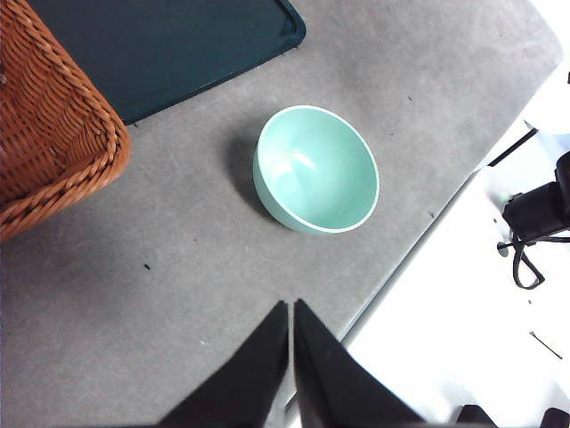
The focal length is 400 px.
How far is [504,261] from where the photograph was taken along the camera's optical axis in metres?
0.501

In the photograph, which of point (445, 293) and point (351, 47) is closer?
point (445, 293)

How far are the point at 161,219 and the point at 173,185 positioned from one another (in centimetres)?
3.3

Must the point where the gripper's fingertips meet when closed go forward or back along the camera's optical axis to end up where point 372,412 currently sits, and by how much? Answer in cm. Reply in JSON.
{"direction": "back", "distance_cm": 5.4}

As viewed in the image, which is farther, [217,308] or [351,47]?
[351,47]

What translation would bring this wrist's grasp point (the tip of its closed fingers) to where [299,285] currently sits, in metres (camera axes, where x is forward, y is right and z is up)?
(0.241, 0.006, -0.035)

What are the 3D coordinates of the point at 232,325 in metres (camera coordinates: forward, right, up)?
(0.324, -0.047, -0.089)

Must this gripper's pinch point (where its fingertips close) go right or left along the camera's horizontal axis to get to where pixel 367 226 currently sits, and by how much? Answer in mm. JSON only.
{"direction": "right", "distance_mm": 78}

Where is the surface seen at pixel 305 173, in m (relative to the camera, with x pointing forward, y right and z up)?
(0.405, 0.013, 0.041)

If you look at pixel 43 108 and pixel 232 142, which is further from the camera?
pixel 232 142

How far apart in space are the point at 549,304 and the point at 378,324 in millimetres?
272

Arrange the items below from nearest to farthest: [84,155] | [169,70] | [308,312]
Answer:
[308,312]
[84,155]
[169,70]

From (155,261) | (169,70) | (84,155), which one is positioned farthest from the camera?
(169,70)

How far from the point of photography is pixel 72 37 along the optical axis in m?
0.340

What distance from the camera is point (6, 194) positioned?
27.5cm

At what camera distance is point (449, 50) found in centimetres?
61.1

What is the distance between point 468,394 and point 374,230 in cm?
18.7

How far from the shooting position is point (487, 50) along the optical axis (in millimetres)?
663

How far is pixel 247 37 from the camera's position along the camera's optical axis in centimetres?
43.0

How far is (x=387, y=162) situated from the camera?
1.539 feet

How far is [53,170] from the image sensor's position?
0.293 metres

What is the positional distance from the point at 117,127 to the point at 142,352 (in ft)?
0.518

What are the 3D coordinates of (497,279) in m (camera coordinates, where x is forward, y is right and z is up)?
(0.484, 0.245, -0.077)

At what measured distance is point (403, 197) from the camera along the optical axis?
461mm

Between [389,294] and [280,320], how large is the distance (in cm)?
32.2

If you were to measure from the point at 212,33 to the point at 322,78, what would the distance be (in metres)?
0.132

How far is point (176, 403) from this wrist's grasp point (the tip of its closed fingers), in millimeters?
212
